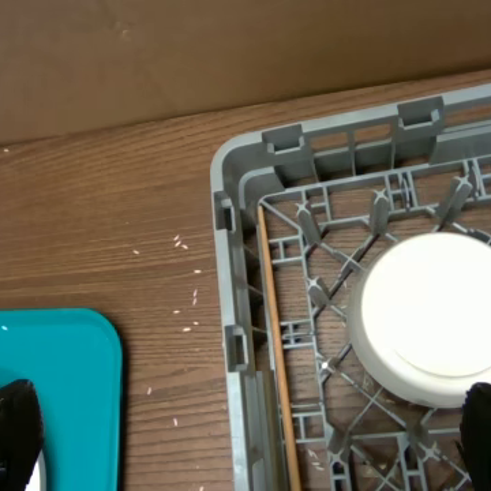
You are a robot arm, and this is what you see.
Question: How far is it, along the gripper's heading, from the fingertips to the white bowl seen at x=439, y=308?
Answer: about 15.4 cm

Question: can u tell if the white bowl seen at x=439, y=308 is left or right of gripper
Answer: right

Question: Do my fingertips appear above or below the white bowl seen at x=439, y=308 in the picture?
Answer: below

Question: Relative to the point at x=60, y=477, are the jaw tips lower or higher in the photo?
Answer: higher

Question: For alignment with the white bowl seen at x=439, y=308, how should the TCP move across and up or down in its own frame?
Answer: right 11.3 cm, down 7.4 cm

